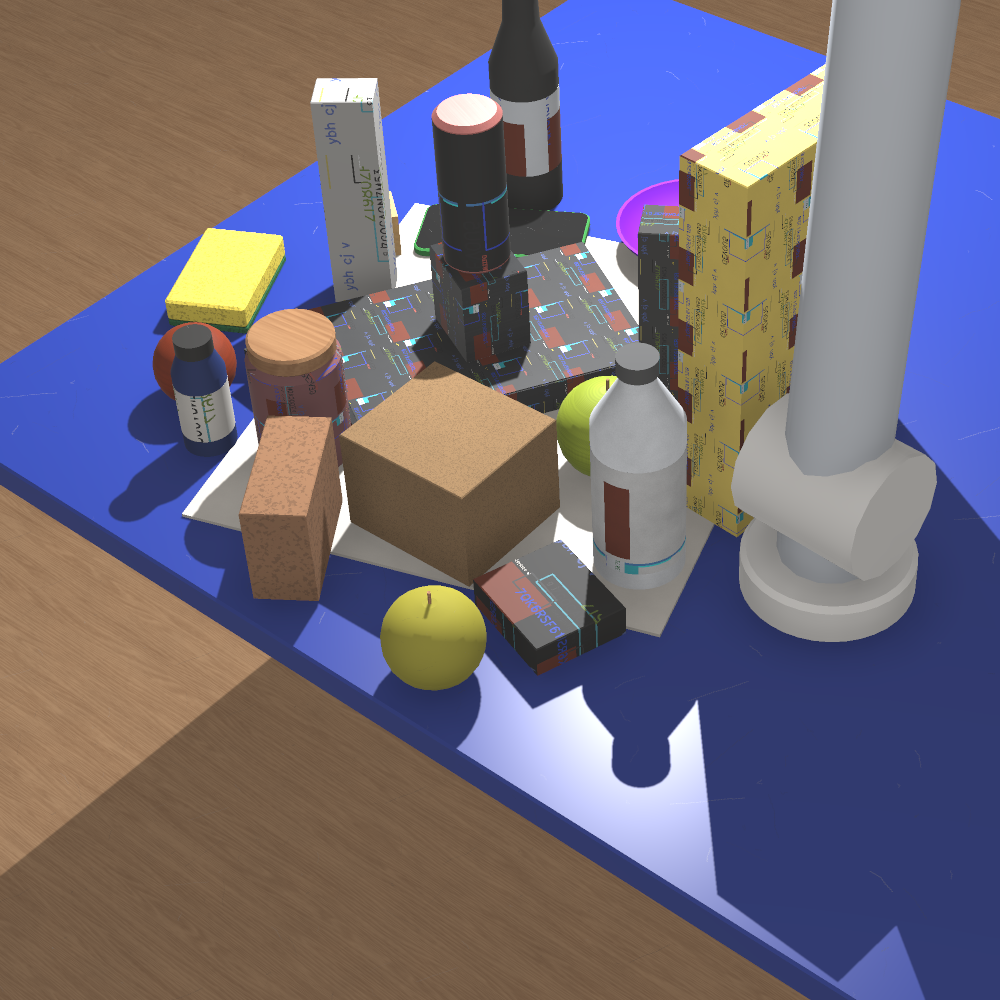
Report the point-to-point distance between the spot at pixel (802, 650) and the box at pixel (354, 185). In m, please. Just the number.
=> 0.54
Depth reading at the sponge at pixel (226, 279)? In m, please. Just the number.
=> 1.80
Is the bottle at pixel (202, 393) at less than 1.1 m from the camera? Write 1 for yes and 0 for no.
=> 0
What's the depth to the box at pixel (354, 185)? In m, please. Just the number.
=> 1.73
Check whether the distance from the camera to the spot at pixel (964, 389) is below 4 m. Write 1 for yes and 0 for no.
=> 1
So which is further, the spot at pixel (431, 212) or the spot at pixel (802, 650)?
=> spot at pixel (431, 212)
